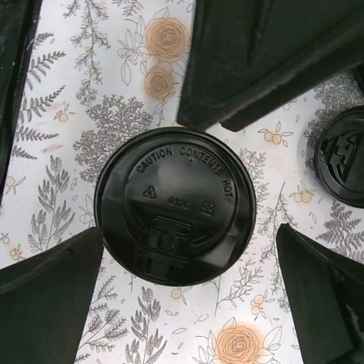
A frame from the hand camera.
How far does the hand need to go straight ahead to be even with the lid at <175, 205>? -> Close to 0.019 m.
